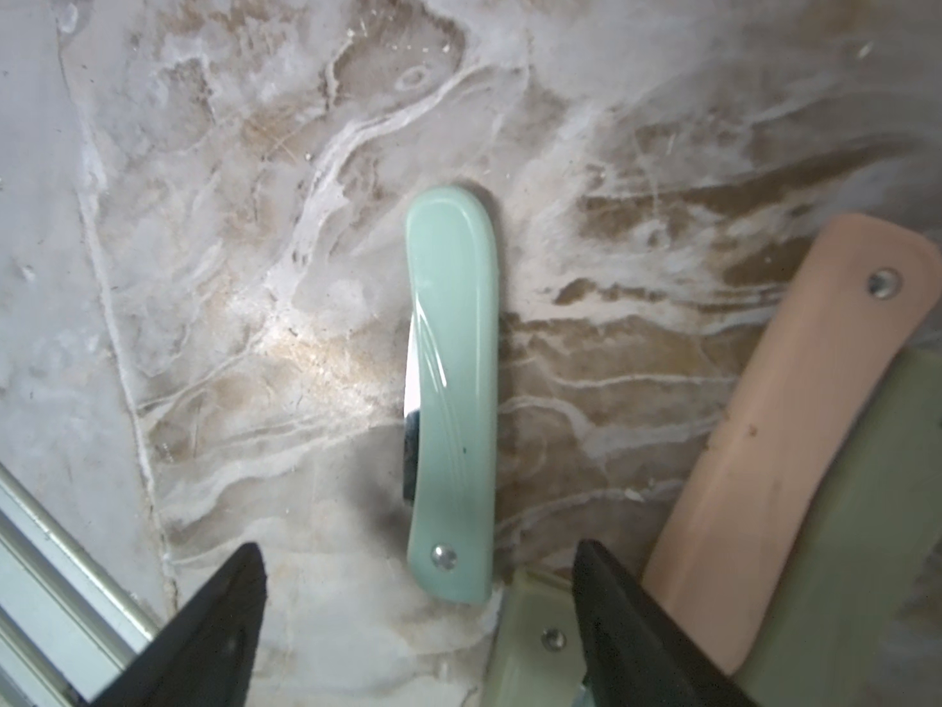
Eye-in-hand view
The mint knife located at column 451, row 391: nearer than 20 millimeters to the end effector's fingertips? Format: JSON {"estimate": false}
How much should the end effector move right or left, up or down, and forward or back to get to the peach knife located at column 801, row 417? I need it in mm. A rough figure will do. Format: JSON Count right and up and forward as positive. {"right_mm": 80, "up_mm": 30, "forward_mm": 11}
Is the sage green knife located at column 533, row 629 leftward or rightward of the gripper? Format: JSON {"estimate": "right"}
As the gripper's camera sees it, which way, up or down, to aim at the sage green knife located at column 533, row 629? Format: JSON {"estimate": "down"}
